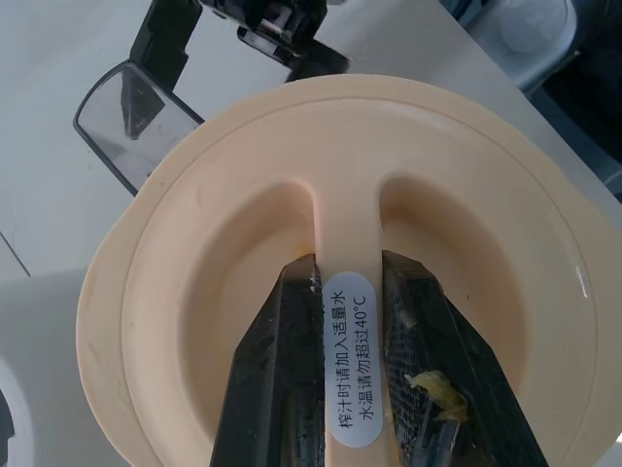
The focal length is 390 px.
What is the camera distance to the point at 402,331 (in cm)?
7.0

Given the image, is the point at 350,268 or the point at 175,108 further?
the point at 175,108

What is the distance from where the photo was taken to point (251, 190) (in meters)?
0.100

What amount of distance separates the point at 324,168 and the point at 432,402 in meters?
0.059

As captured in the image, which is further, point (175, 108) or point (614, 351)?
point (175, 108)

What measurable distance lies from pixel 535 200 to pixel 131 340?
0.347ft

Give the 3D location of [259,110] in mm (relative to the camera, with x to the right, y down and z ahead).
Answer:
(-13, -33, 103)

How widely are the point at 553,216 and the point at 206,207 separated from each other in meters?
0.087

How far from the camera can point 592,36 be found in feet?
1.028

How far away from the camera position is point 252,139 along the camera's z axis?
0.100 m

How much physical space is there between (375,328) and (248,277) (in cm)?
4.5

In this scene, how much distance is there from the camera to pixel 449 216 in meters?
0.101

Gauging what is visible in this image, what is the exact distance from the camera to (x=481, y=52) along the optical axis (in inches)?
11.11

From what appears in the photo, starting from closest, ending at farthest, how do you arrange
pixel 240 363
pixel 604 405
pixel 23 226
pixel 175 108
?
1. pixel 240 363
2. pixel 604 405
3. pixel 175 108
4. pixel 23 226

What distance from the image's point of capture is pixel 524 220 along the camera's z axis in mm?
95

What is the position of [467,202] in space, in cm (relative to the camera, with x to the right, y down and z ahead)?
(4.0, -0.8, 9.6)

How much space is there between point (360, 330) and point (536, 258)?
0.158ft

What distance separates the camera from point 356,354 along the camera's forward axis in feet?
0.274

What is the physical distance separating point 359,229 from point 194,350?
0.053 m

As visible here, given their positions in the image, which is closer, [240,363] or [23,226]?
[240,363]

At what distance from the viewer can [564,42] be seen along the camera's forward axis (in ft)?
0.979

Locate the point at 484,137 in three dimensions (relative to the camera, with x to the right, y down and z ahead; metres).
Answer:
(0.045, -0.025, 0.098)

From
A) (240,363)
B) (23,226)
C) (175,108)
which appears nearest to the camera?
(240,363)
